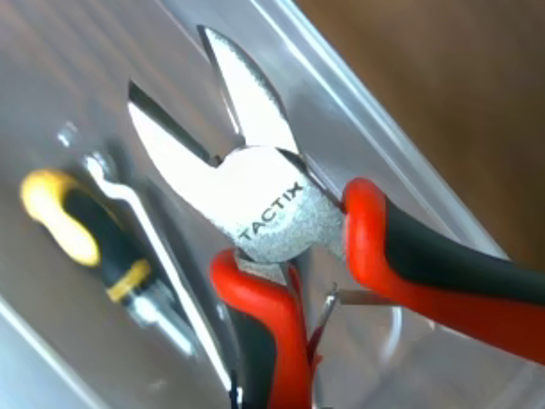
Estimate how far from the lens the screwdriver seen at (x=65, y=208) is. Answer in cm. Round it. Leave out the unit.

27

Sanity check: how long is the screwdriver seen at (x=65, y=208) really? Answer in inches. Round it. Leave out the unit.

5

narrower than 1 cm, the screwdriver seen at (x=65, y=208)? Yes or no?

No.

